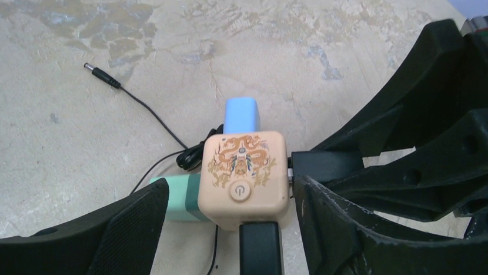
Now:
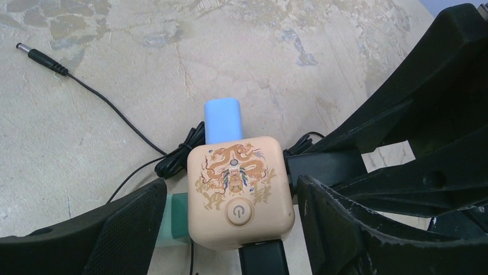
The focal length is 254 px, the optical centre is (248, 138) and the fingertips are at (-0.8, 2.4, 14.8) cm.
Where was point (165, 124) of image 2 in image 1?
[196, 131]
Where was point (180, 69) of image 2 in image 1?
[211, 83]
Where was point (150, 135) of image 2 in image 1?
[182, 140]
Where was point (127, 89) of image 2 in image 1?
[166, 100]
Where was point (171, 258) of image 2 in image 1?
[196, 246]
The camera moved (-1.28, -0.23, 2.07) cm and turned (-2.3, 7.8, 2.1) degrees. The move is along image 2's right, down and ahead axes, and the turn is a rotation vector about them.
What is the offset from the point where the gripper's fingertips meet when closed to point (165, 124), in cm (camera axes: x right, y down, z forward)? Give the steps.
Same point in image 1: (196, 131)
Lens distortion: small
Without the rotation = (196, 131) rotated by (2.3, -7.8, -2.1) degrees = (158, 123)
Parallax in x = 158 - 165 = -7 px, too small to triangulate
Estimated depth ≈ 21.6 cm
Right of the camera = (x - centre x) × depth / focal length = (165 - 248) × 21.6 / 254 = -7.1 cm
Down from the camera = (y - centre y) × depth / focal length = (124 - 138) × 21.6 / 254 = -1.2 cm
From the fingertips = (right, down, depth) - fingertips = (-7.1, -1.2, 21.6) - (-0.8, 2.4, 14.8) = (-6.3, -3.6, 6.8) cm
Between the fingers? no
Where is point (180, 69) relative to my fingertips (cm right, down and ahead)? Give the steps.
Same point in image 1: (211, 83)
Lens distortion: small
Without the rotation = (211, 83) rotated by (2.3, -7.8, -2.1) degrees = (172, 72)
Parallax in x = 172 - 180 = -8 px, too small to triangulate
Estimated depth ≈ 23.8 cm
Right of the camera ≈ -6.5 cm
Down from the camera ≈ -6.6 cm
From the fingertips = (right, down, depth) - fingertips = (-6.5, -6.6, 23.8) - (-0.8, 2.4, 14.8) = (-5.7, -9.0, 9.0) cm
Between the fingers? no
